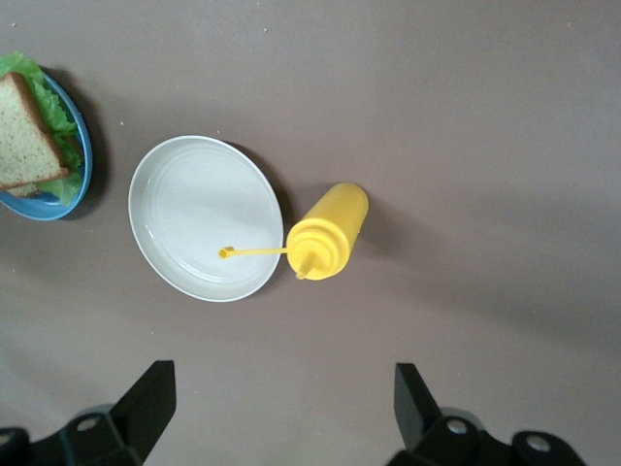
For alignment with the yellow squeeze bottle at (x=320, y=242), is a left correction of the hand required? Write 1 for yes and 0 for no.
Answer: 0
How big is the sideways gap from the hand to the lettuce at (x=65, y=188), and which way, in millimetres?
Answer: Something like 295mm to the left.
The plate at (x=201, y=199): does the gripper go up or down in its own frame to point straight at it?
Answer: Move up.
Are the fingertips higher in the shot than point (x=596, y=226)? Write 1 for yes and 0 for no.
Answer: 0.
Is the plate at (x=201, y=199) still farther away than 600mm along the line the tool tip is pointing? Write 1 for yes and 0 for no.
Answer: 0
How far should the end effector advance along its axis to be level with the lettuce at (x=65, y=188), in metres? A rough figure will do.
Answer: The lettuce at (x=65, y=188) is 0.31m ahead.
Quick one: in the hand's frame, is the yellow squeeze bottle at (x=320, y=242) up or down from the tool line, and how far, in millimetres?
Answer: The gripper should go 42mm up.
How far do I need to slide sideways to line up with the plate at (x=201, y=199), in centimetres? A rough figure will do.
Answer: 12cm to the left, roughly.
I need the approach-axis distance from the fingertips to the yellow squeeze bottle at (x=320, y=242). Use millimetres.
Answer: 112mm forward.
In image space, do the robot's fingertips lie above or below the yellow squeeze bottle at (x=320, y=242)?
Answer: In the image, the robot's fingertips are below the yellow squeeze bottle at (x=320, y=242).
